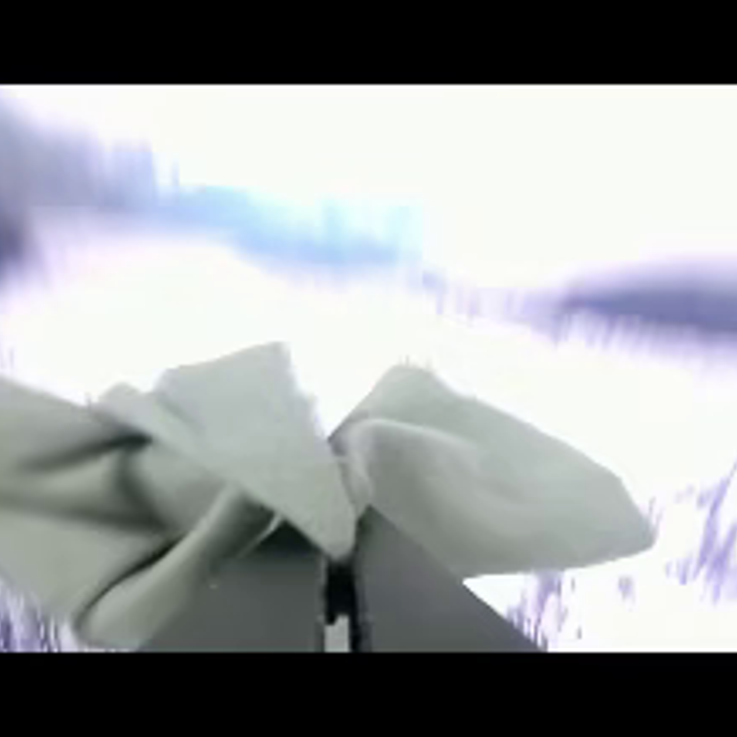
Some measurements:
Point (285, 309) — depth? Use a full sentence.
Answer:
Point (285, 309) has a depth from the camera of 0.820 m.
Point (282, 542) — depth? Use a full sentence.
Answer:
Point (282, 542) has a depth from the camera of 0.134 m.
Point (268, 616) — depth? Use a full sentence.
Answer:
Point (268, 616) has a depth from the camera of 0.104 m.
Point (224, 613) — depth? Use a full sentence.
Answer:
Point (224, 613) has a depth from the camera of 0.104 m.
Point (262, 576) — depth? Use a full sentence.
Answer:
Point (262, 576) has a depth from the camera of 0.118 m.
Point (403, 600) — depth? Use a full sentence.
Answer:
Point (403, 600) has a depth from the camera of 0.111 m.
